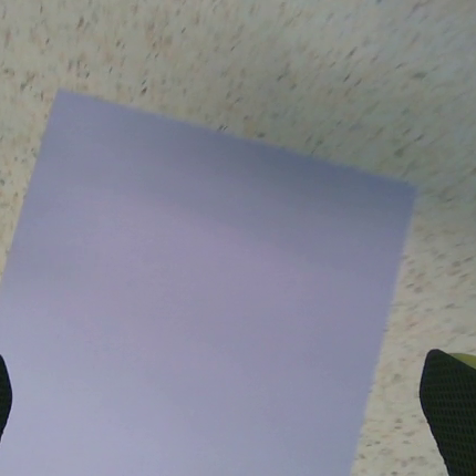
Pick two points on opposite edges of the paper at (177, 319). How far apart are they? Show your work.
Real size ≈ 19.5 cm
Opposite edges: (3, 276), (374, 369)
Size in the image = √((374 - 3)² + (369 - 276)²) = 382 px
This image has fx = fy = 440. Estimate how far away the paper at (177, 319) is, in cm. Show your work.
Depth = focal length · real size / size in the image = 440 · 19.5 / 382 = 22.5 cm
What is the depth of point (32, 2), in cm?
22.5
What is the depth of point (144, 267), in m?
0.220
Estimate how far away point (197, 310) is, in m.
0.220
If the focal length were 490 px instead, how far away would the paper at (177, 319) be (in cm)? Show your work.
Depth = focal length · real size / size in the image = 490 · 19.5 / 382 = 25.0 cm
